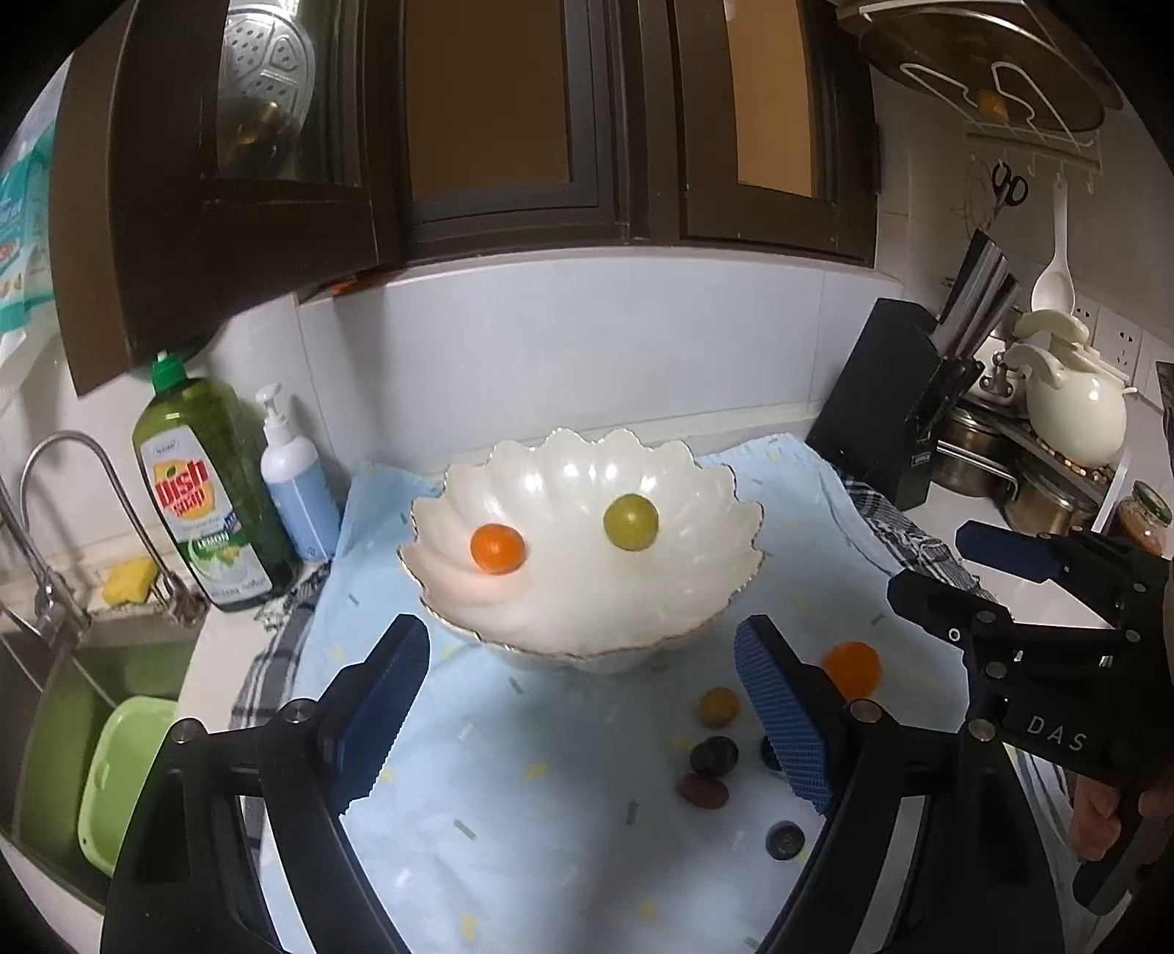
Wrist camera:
Return the name of the smaller real object: the green fruit near column 629, row 522 or the white scalloped bowl near column 587, row 631.
A: the white scalloped bowl
B: the green fruit
Answer: B
Considering only width, is the small orange fruit near column 497, row 547 too wide to pass between fingers opened to 20 mm?
A: No
B: Yes
Answer: B
Given the location of the white scalloped bowl near column 587, row 631, what camera-frame translation (left/right, up/down, forward/back) would bring the light blue cloth near column 558, row 806 to it?
A: right by 18 mm, up by 80 mm and forward by 106 mm
B: right by 18 mm, down by 80 mm and forward by 106 mm
Answer: A
Moving the light blue cloth near column 558, row 806 so it sits at the green fruit near column 629, row 522: farther from the camera, or closer to the camera?
A: closer
B: farther
Answer: B
The blue pump bottle near column 296, row 485 is the destination. Which way should the light blue cloth near column 558, row 806 be pushed: left or right?
A: right
B: left
Answer: B
is the small orange fruit near column 497, row 547 left or right of the green dish soap bottle near column 206, row 492 in this picture?
A: right
B: left
Answer: A
